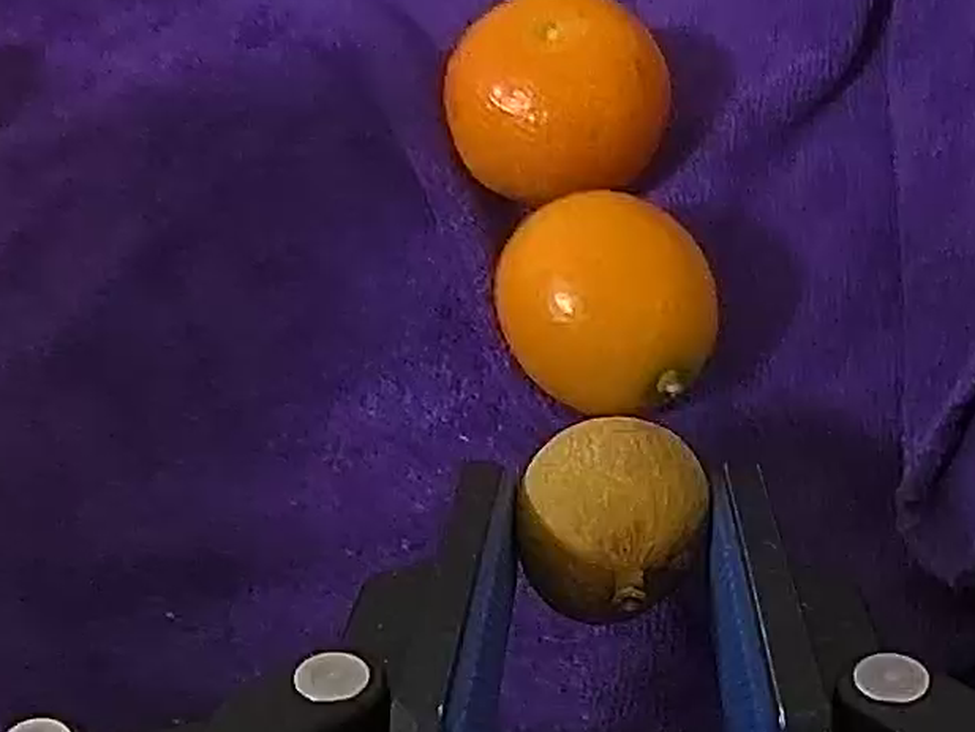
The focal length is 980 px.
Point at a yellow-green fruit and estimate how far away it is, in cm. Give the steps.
Position in the image: (613, 516)
Opposite edges: (613, 416), (613, 618)
Size in pixels = 618 - 416 = 202 px
Physical size ≈ 2.4 cm
Distance from the camera = focal length × physical size / size in pixels = 980 × 2.4 / 202 = 11.6 cm
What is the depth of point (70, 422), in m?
0.164
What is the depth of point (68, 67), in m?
0.224
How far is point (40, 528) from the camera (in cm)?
15.2
